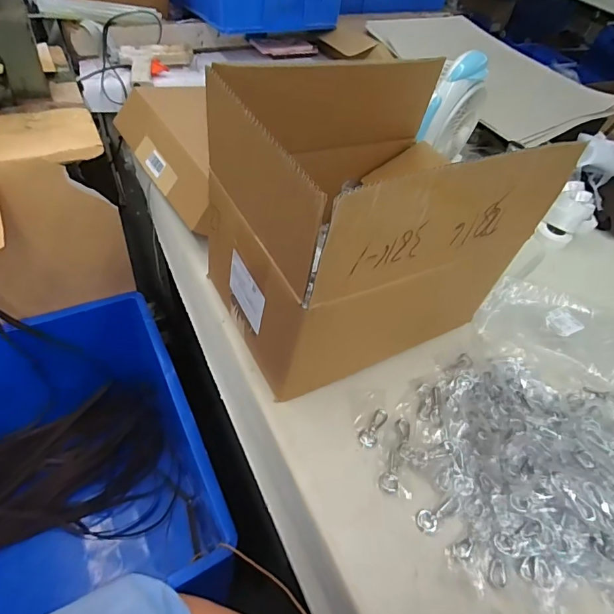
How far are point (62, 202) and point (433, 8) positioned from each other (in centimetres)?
133.4

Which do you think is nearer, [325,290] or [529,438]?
[325,290]

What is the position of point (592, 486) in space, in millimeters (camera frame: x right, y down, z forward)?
(334, 210, 502)

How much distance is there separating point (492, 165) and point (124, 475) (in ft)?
3.725

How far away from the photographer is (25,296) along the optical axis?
880mm

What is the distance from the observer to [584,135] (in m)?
1.002

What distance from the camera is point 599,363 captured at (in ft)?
2.250

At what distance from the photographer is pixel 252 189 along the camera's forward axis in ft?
1.478

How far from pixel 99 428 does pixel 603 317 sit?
1.185m

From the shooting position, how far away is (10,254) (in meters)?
0.813

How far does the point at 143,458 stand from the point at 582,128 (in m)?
1.356

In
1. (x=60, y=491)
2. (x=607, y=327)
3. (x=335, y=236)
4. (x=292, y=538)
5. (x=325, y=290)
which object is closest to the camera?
(x=335, y=236)

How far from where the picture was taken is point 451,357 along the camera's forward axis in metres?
0.649

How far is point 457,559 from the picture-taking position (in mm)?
464

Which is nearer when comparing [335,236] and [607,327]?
[335,236]

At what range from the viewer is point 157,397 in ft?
3.835

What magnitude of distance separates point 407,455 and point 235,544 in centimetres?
34.6

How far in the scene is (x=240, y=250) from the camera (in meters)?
0.518

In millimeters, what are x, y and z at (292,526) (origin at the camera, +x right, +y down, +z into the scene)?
(-18, 265, 519)

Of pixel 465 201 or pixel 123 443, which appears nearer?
pixel 465 201

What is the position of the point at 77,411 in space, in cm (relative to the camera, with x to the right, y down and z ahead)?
(-62.0, 28.3, 116.1)

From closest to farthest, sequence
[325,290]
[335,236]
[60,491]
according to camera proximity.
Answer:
[335,236]
[325,290]
[60,491]

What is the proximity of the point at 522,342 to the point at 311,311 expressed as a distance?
0.415 m
